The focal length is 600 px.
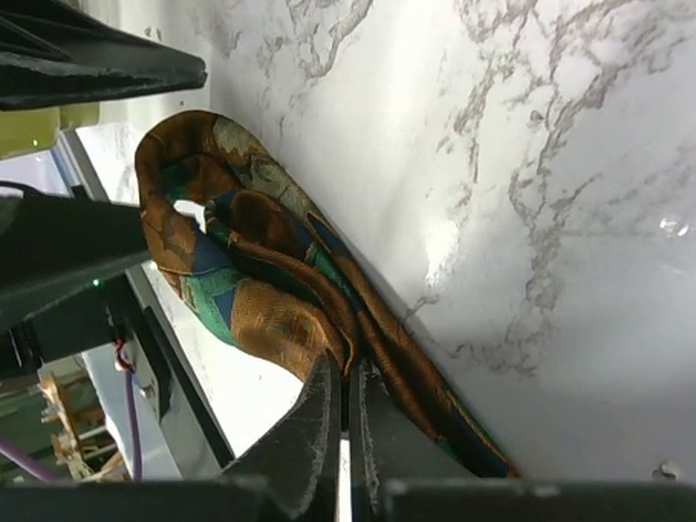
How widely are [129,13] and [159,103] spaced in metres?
0.04

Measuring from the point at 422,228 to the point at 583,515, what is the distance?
9.5 cm

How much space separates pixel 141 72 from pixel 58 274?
6.5cm

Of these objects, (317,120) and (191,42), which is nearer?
(317,120)

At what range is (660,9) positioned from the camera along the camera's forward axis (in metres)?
0.07

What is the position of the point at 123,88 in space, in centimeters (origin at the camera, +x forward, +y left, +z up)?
(15.8, 5.9, 4.5)

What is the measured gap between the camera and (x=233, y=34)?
0.18 m

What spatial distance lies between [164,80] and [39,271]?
6.8 cm

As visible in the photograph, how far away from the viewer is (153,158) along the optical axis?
0.17 m

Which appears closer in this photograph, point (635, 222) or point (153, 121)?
point (635, 222)

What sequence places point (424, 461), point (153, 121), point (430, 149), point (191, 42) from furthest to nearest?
point (153, 121)
point (191, 42)
point (430, 149)
point (424, 461)

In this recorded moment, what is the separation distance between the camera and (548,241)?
0.317 ft

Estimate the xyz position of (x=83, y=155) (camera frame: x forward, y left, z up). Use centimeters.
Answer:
(45.9, 20.1, 8.0)

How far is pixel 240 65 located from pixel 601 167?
122mm

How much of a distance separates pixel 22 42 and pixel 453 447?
143 mm

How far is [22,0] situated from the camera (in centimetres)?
16.8

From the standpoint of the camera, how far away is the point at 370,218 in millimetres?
140

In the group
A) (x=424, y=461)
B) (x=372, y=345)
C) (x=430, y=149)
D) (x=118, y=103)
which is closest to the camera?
(x=424, y=461)

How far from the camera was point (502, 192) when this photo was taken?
0.10 m

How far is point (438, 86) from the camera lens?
109 millimetres

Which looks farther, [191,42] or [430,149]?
[191,42]

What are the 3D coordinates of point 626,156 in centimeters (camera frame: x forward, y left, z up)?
(8.1, -3.8, 1.4)

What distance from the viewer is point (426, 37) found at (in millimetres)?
109
